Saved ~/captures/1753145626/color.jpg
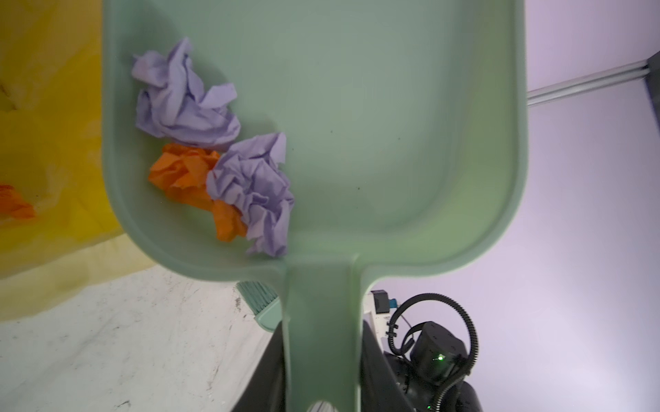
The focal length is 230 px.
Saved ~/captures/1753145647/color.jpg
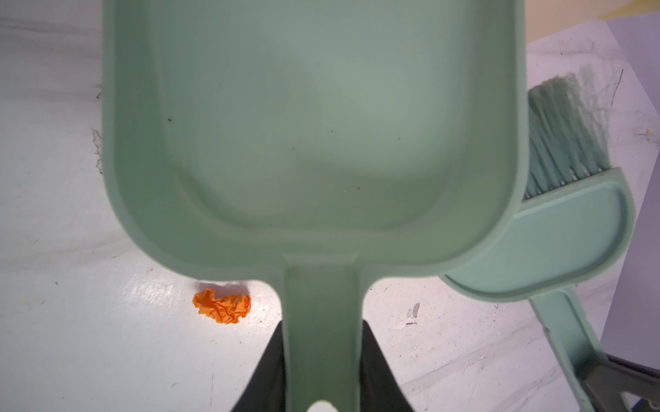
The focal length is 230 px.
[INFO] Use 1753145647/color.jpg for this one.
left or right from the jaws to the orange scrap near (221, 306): left
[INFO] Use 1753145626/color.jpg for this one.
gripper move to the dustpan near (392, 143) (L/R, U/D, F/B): right: 1.3 inches, up: 2.5 inches, forward: 1.7 inches
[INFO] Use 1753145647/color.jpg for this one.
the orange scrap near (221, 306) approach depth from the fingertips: 3.0 inches
